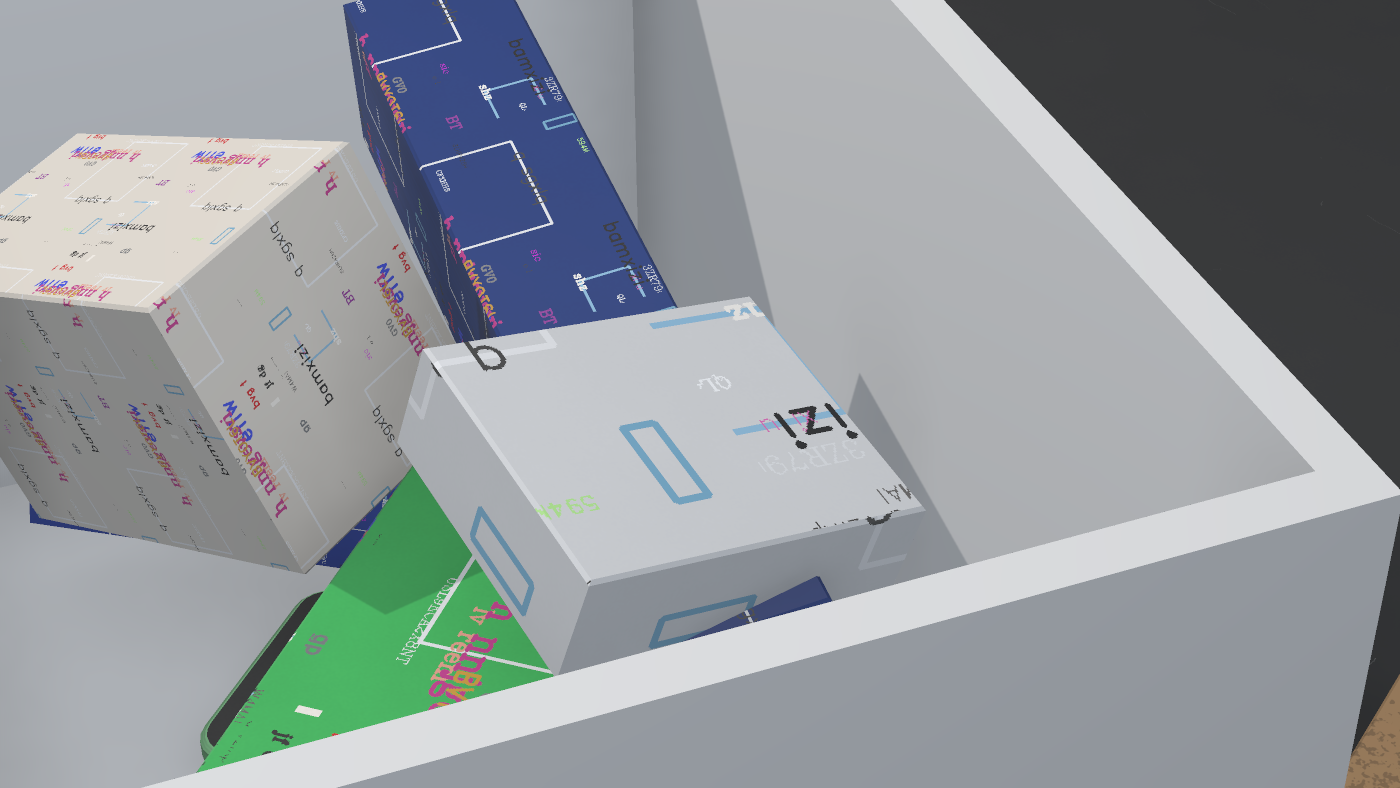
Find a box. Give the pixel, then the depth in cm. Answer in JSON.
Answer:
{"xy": [207, 342], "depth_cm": 57.9}

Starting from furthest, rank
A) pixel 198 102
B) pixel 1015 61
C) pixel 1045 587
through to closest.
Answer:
pixel 1015 61 > pixel 198 102 > pixel 1045 587

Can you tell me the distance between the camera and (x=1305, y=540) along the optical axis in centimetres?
47.2

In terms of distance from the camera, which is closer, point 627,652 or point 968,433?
point 627,652

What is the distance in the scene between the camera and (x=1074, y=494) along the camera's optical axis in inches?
22.83

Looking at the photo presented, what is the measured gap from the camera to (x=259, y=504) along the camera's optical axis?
59.4 centimetres

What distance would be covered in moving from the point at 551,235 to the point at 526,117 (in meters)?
0.039

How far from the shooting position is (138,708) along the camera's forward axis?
0.741 metres

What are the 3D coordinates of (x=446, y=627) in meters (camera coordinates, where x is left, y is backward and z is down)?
(0.053, -0.567, 0.049)

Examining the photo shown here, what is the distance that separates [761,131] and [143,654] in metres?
0.228

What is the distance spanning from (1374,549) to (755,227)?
290 mm

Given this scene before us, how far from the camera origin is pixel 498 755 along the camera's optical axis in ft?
1.405

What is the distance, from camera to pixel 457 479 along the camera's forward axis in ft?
1.794

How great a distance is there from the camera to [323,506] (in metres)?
0.605

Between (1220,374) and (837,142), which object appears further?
(837,142)

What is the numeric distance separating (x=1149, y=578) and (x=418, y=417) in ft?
0.549

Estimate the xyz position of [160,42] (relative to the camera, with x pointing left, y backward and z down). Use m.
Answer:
(0.150, -0.750, -0.098)

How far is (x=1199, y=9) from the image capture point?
1.049m
